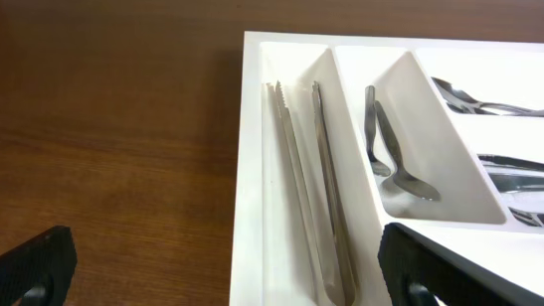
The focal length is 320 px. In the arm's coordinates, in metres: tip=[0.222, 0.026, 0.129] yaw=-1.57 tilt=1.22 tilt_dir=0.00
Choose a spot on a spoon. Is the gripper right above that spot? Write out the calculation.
Spoon: pixel (380, 168)
Where the gripper would land: below the image
Gap right in the image ≈ 0.132 m
Gap up in the image ≈ 0.126 m
Image right, in the arm's axes = (cos(yaw), sin(yaw)) = (cos(-1.57), sin(-1.57)) = (0.001, -1.000)
Image up, in the arm's axes = (-sin(yaw), cos(yaw)) = (1.000, 0.001)
Move = gap right × image right + gap up × image up = 0.132 × (0.001, -1.000) + 0.126 × (1.000, 0.001) = (0.126, -0.132) m
Goal = tip + move = (0.222, 0.026) + (0.126, -0.132) = (0.348, -0.106) m
Length of the move = √(0.126² + (-0.132)²) = 0.182 m
Lined up (within 0.02 m)? 0.182 ≥ 0.02, so no
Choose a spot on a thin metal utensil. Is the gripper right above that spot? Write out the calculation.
Thin metal utensil: pixel (335, 210)
Where the gripper would land: below the image
Gap right in the image ≈ 0.086 m
Gap up in the image ≈ 0.088 m
Image right, in the arm's axes = (cos(yaw), sin(yaw)) = (cos(-1.57), sin(-1.57)) = (0.001, -1.000)
Image up, in the arm's axes = (-sin(yaw), cos(yaw)) = (1.000, 0.001)
Move = gap right × image right + gap up × image up = 0.086 × (0.001, -1.000) + 0.088 × (1.000, 0.001) = (0.088, -0.086) m
Goal = tip + move = (0.222, 0.026) + (0.088, -0.086) = (0.310, -0.060) m
Length of the move = √(0.088² + (-0.086)²) = 0.123 m
Lined up (within 0.02 m)? 0.123 ≥ 0.02, so no
